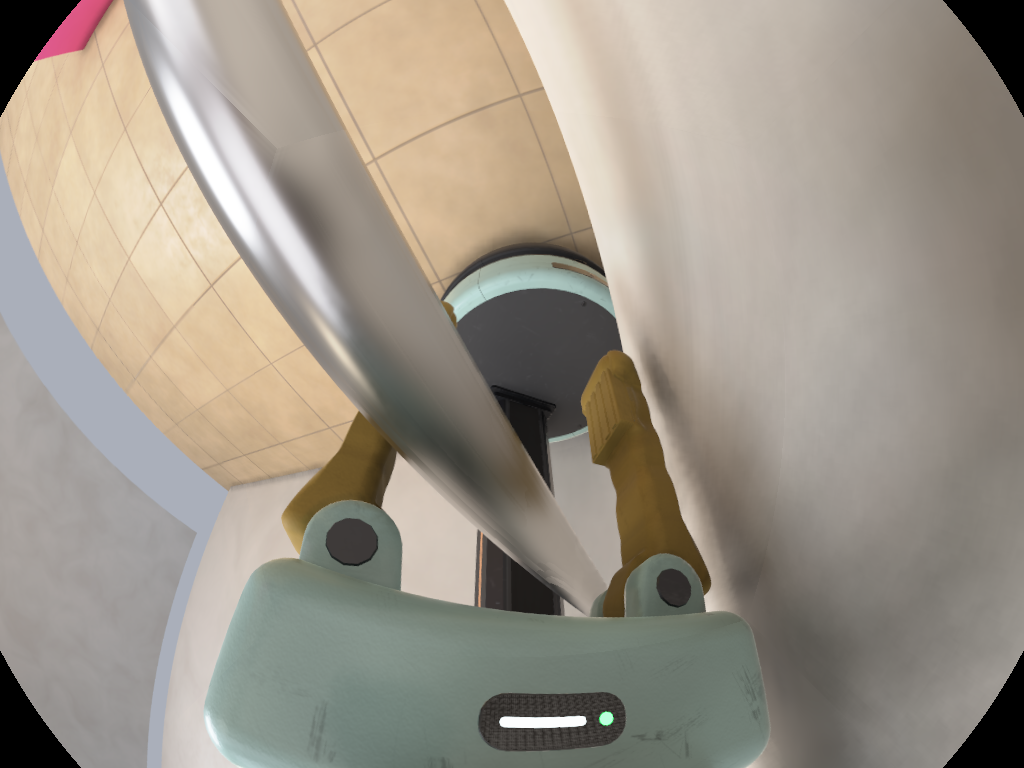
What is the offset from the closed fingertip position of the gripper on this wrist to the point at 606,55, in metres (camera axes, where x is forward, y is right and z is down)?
(-0.093, 0.013, -0.051)

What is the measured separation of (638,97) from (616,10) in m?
0.016

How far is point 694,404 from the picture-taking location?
0.079 metres

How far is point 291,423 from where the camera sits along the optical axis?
1.041 meters

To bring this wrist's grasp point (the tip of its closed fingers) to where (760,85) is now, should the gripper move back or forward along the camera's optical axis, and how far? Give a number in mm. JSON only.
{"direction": "back", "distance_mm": 119}

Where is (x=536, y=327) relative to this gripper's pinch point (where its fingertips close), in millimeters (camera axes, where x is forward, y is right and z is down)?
(443, 37, -86)

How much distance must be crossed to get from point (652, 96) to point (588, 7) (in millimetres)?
25

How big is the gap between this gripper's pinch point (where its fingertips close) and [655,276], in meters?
0.066

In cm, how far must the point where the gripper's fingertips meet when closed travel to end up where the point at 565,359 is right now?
49.9

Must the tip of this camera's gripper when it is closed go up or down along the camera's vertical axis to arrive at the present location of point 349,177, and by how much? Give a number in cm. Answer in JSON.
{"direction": "up", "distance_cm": 1.6}

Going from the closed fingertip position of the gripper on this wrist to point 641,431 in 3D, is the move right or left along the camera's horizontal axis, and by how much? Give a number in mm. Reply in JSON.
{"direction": "right", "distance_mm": 36}

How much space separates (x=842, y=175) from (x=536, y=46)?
13.2cm

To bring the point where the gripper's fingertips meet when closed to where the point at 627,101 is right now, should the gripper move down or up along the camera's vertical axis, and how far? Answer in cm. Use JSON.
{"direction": "up", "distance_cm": 4.2}

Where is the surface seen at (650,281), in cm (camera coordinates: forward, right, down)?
(8.8, 3.8, -2.8)

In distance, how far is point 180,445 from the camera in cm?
118.3

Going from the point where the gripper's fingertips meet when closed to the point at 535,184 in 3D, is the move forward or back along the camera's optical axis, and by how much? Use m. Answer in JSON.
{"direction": "forward", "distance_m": 0.456}

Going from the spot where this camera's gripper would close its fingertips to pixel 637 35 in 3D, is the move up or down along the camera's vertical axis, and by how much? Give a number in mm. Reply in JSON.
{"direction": "up", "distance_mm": 39}

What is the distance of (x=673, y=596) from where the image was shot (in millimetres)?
57

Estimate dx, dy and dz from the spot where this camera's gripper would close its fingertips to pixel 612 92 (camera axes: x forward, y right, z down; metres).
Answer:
(-0.085, 0.016, -0.049)

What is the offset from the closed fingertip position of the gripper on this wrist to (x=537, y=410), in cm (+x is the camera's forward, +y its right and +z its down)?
(54.4, 4.6, 6.1)
